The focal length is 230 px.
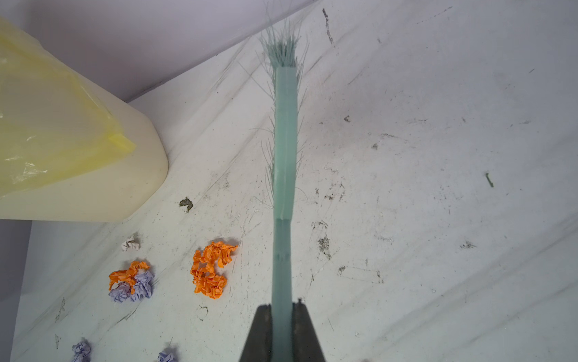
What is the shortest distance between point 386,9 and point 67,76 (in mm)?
462

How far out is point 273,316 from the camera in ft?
0.274

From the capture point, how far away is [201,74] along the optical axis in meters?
0.470

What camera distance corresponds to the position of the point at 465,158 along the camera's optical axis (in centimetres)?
27.8

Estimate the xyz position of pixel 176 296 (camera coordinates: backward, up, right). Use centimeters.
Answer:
(-37.2, -17.9, -18.8)

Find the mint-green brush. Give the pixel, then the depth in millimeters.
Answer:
[284,145], 100 millimeters

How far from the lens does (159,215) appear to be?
425 millimetres

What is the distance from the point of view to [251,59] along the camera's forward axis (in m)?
0.430

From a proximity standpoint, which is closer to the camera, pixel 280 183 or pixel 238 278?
pixel 280 183

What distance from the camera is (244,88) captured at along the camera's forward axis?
1.378 ft

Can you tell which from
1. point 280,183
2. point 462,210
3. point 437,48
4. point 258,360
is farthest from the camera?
point 437,48

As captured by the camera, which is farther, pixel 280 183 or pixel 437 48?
pixel 437 48

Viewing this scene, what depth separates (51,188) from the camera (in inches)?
11.76

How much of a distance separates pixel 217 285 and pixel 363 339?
0.676 ft

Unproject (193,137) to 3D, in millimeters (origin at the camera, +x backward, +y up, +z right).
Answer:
(-437, 77, -183)

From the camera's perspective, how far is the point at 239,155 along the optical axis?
39.1cm

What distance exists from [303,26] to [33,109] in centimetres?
38.8

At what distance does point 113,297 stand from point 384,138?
0.511 metres
